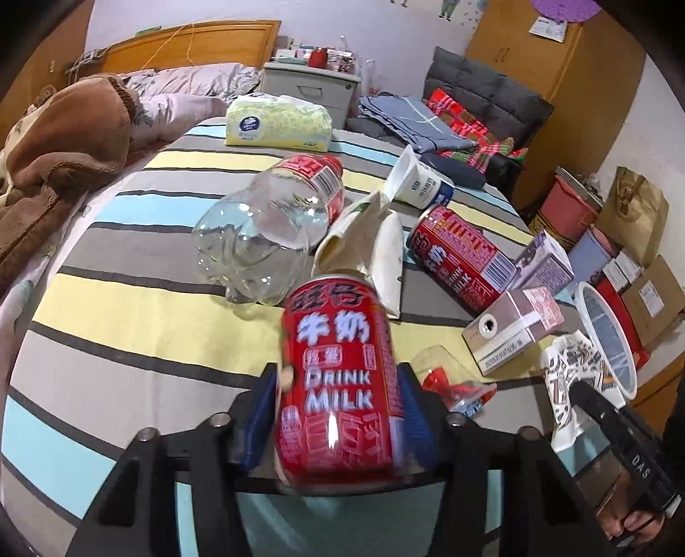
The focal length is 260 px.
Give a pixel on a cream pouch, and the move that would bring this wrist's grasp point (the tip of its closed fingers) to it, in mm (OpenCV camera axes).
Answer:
(372, 244), offset (23, -73, 49)

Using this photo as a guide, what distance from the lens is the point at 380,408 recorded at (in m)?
0.081

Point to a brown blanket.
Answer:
(64, 150)

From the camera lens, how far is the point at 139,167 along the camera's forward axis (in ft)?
1.234

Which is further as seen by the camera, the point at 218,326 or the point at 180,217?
the point at 180,217

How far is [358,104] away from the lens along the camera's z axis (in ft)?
2.340

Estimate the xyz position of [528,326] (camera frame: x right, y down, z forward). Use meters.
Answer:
(0.112, 0.015, 0.126)

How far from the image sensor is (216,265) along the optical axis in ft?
0.376

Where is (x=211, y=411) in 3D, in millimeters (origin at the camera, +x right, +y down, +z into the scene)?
(-60, 52, 106)

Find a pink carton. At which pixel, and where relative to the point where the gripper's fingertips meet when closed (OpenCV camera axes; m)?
[513, 330], offset (0.105, -0.017, 0.002)

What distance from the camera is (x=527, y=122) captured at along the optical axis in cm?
53.8

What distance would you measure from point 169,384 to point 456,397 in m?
0.140

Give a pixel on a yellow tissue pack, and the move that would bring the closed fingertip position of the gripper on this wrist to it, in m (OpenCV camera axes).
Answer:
(278, 124), offset (-0.073, -0.244, 0.127)

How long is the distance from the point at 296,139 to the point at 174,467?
1.095ft

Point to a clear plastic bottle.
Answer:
(265,232)

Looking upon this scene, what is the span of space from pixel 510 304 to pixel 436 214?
0.285 feet

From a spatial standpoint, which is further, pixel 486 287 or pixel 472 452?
pixel 486 287

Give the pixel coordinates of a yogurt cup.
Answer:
[419,184]

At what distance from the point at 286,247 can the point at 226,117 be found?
249 mm

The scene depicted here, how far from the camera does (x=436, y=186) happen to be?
23.8 cm

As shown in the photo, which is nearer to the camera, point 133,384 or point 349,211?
point 133,384

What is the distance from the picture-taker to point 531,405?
153 millimetres

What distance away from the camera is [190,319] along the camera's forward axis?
13.0 cm
